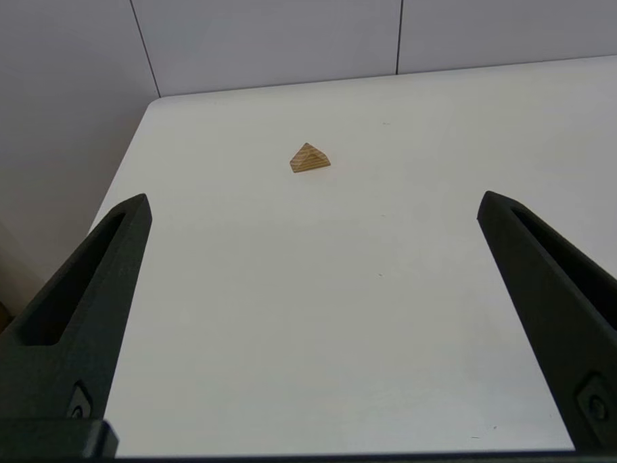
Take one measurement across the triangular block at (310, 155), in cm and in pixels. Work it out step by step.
True size ≈ 4.2 cm
Opposite edges: (290, 160), (324, 153)
Apparent size = √((324 − 290)² + (160 − 153)²) = 35 px
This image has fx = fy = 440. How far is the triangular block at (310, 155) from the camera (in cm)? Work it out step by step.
Distance from the camera = focal length × true size / apparent size = 440 × 4.2 / 35 = 52.8 cm
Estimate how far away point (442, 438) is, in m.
0.300
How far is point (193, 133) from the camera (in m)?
0.623
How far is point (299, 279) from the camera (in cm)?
41.5
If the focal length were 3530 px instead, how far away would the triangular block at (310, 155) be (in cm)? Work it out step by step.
Distance from the camera = focal length × true size / apparent size = 3530 × 4.2 / 35 = 423.6 cm
